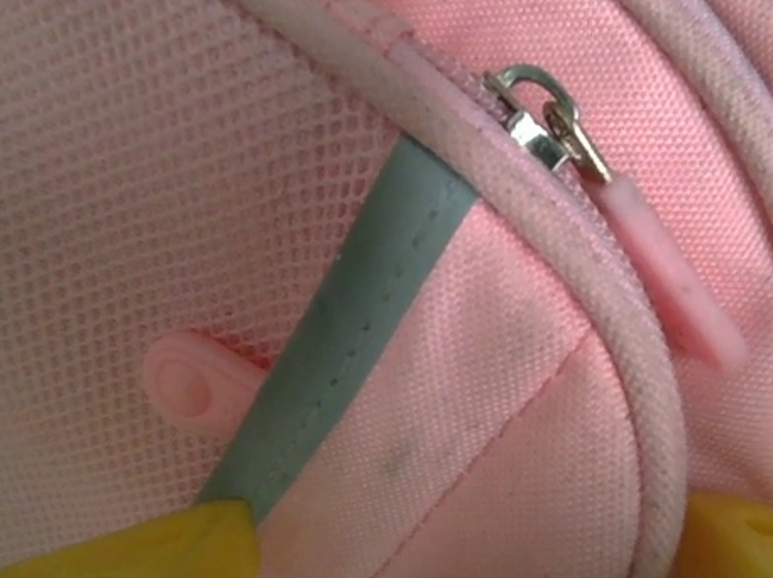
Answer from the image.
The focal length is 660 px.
Measured from the fingertips, the grey strip is 37 millimetres away.
Taken left-right from the claw, the metal zipper slider is located 9 millimetres to the right.
For a straight-on approach to the piped pocket, shift the end effector 2 millimetres to the right and 20 millimetres up.
In the gripper's forward direction, the gap from the tips to the metal zipper slider measures 6 millimetres.
The piped pocket lies at roughly 78 millimetres from the camera.
